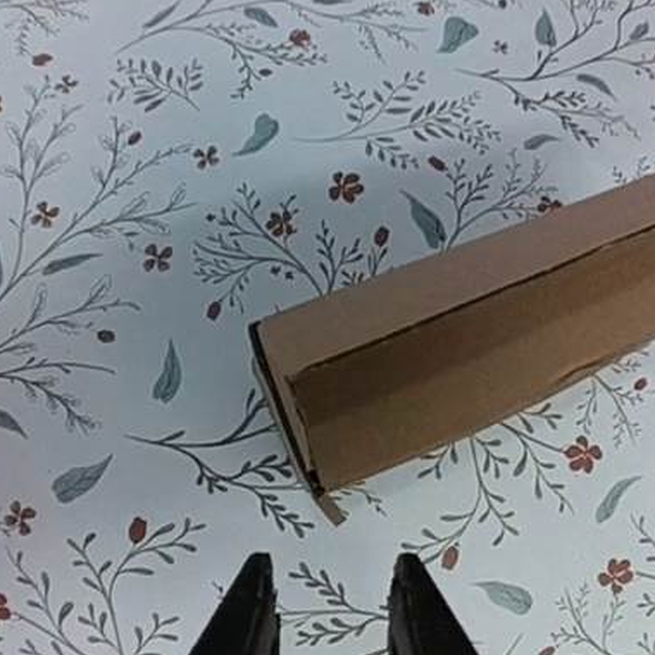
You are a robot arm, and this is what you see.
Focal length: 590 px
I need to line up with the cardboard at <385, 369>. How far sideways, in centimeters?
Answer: 1.4cm to the right
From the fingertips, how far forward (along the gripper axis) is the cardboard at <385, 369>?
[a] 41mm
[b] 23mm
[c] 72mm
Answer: c
